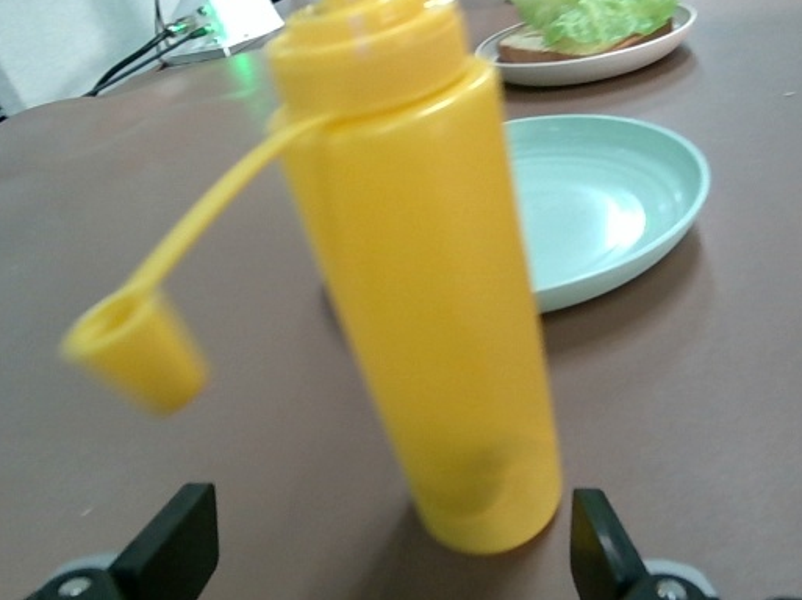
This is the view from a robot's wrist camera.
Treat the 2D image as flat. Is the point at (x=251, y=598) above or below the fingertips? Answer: The point at (x=251, y=598) appears below the fingertips in the 2D image.
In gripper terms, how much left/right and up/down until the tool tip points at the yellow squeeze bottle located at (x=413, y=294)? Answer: The end effector points straight at the yellow squeeze bottle located at (x=413, y=294) after shifting 0.2 inches right and 2.4 inches up.
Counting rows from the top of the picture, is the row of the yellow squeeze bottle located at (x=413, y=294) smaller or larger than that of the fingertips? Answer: The row number is smaller for the yellow squeeze bottle located at (x=413, y=294).
